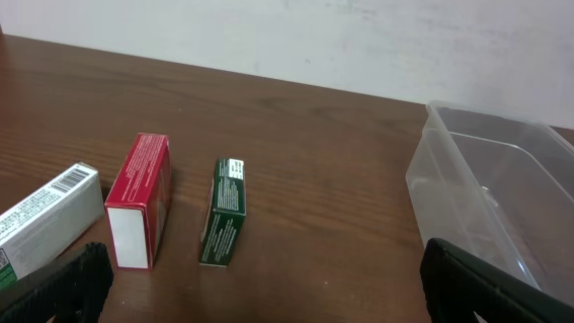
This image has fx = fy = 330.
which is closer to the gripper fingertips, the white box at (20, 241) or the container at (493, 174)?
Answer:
The white box.
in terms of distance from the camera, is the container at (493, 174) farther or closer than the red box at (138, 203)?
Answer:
Farther.
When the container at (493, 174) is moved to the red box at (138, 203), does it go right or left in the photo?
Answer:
Left.
